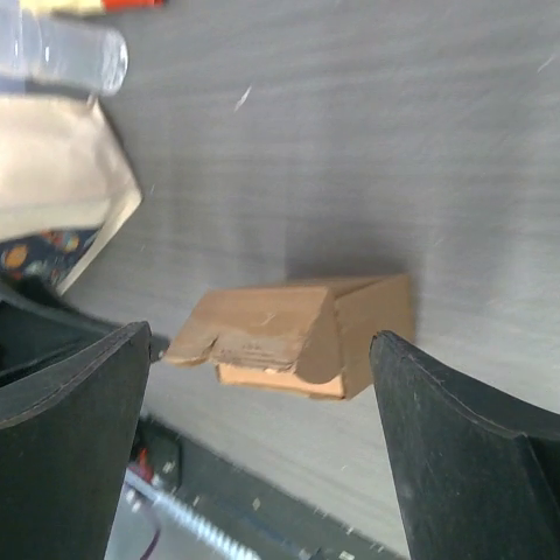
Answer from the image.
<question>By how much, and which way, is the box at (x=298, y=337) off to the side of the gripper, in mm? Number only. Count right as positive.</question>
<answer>+19</answer>
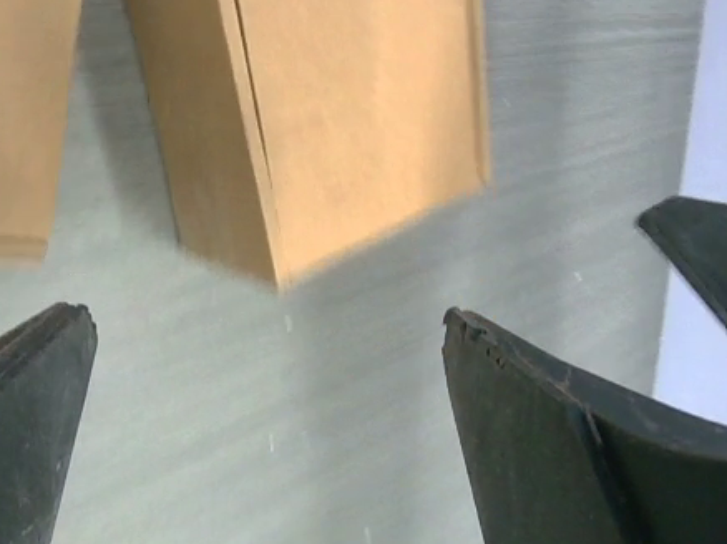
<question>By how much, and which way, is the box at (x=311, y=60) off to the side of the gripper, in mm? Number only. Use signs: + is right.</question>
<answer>+13</answer>
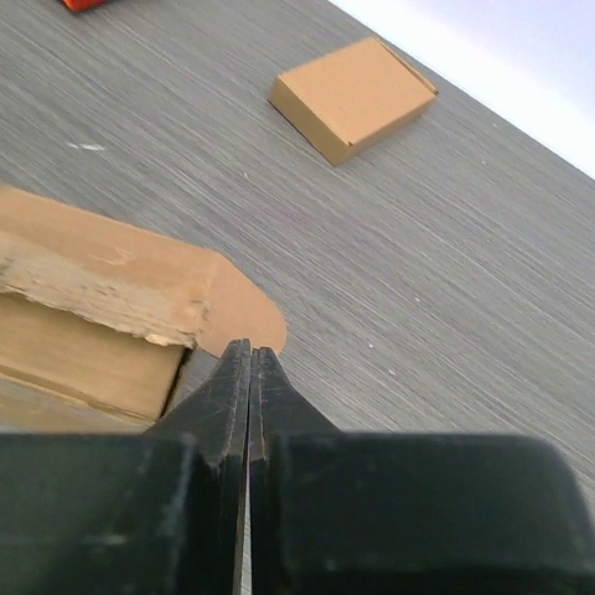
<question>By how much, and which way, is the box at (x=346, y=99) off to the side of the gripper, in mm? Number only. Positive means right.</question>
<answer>+73</answer>
